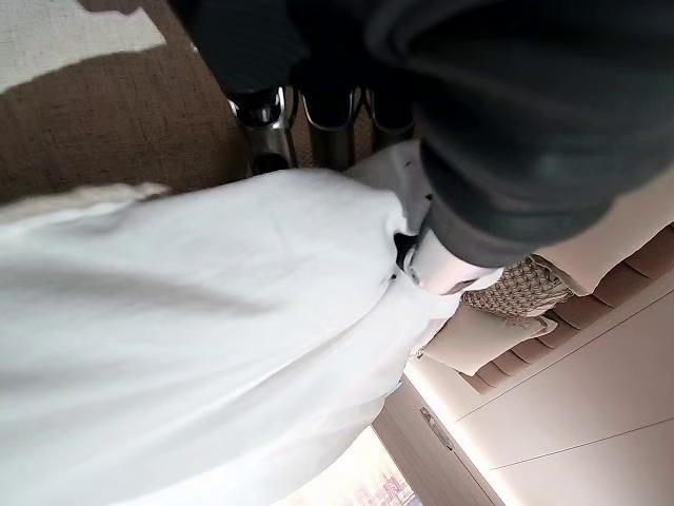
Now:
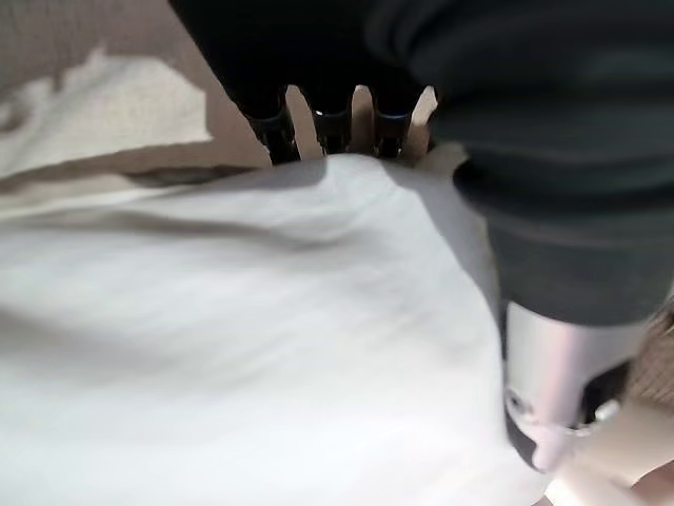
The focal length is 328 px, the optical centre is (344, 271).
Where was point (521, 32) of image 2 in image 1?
on the gripper
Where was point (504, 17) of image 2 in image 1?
on the gripper
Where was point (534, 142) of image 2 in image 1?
on the gripper
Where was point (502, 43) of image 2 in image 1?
on the gripper
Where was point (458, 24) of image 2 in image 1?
on the gripper
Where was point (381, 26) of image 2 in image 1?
on the gripper
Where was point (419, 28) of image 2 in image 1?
on the gripper
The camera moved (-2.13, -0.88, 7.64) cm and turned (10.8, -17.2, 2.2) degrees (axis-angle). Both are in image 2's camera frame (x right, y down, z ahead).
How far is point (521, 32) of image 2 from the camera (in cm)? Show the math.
Same point in image 1: it moves with the camera, so can't triangulate
Estimated depth: about 6.3 cm
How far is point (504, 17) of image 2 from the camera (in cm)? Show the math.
Same point in image 1: it moves with the camera, so can't triangulate
Estimated depth: about 6.2 cm
